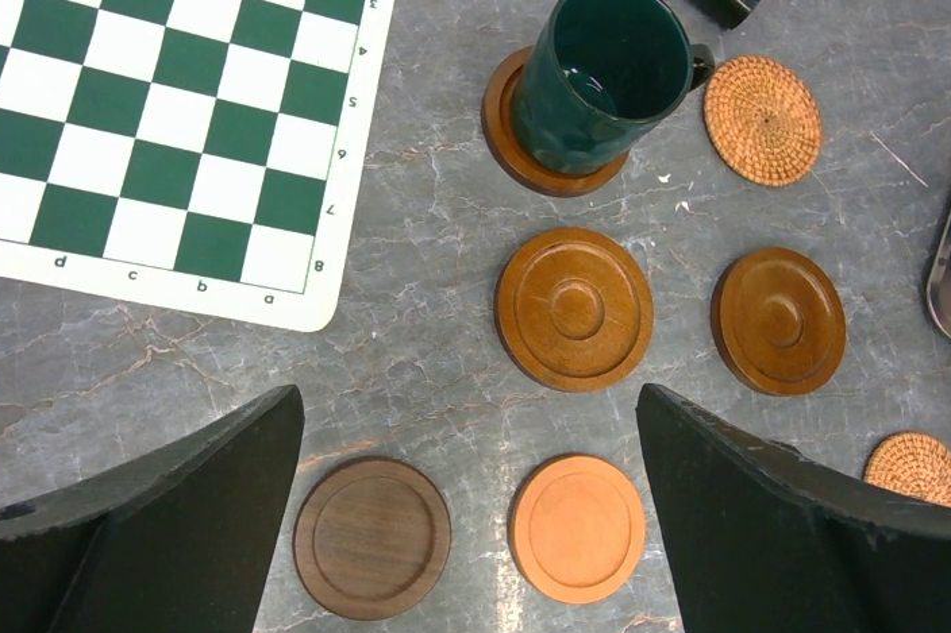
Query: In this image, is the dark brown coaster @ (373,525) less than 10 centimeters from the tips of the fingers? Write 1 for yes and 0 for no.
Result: 0
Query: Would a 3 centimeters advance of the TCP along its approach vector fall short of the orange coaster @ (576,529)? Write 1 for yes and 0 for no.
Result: 1
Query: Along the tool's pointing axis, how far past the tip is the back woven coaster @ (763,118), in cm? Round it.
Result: 33 centimeters
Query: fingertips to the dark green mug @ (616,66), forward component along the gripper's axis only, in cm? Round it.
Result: 30 centimeters
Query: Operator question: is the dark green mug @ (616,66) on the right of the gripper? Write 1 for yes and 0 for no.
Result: 1
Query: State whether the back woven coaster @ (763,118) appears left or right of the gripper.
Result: right
